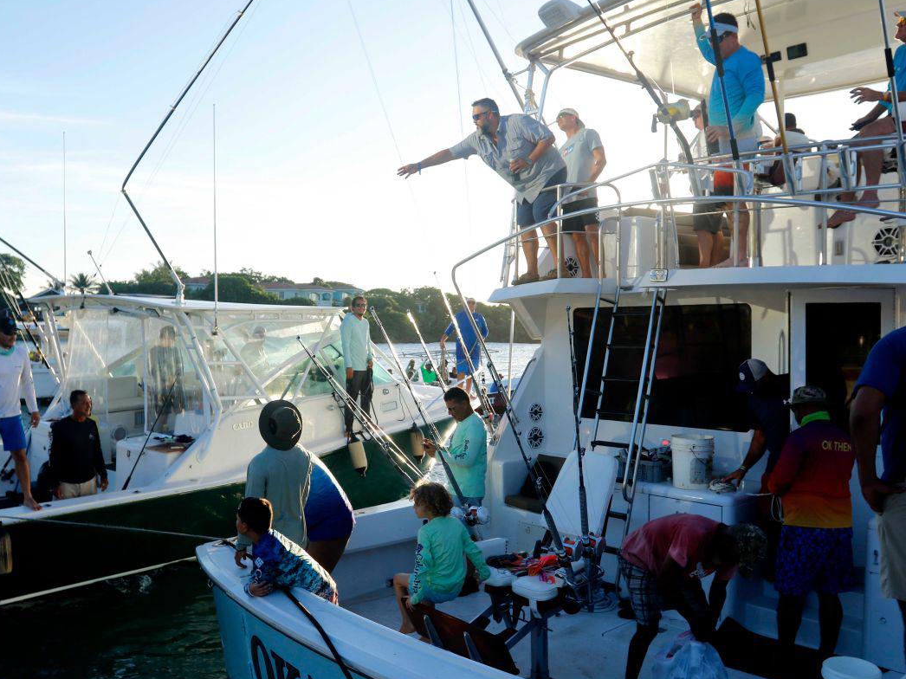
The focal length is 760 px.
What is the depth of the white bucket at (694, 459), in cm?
491.8
